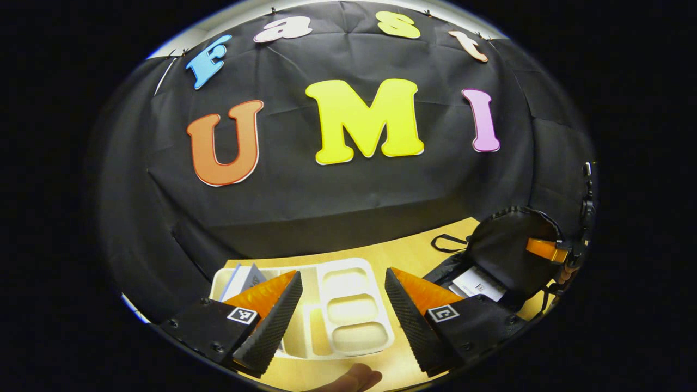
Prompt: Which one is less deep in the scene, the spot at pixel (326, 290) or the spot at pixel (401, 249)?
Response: spot at pixel (326, 290)

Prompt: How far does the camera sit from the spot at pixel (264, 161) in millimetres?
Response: 462

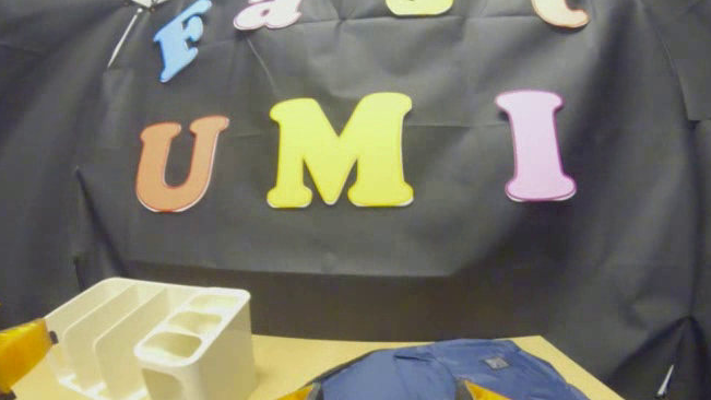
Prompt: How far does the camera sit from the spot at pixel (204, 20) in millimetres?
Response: 1021

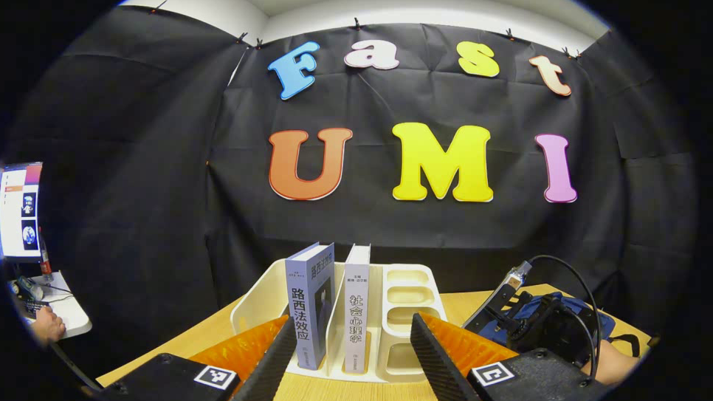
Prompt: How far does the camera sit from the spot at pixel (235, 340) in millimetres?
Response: 93

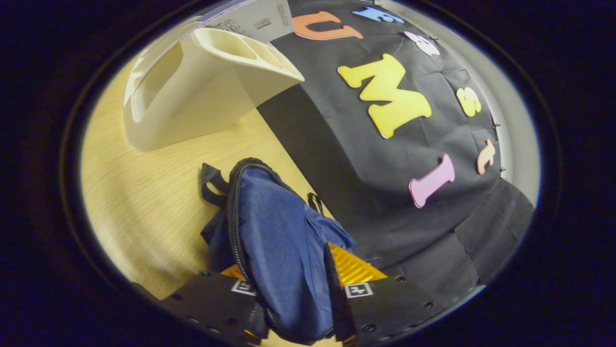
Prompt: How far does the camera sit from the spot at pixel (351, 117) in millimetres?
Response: 530

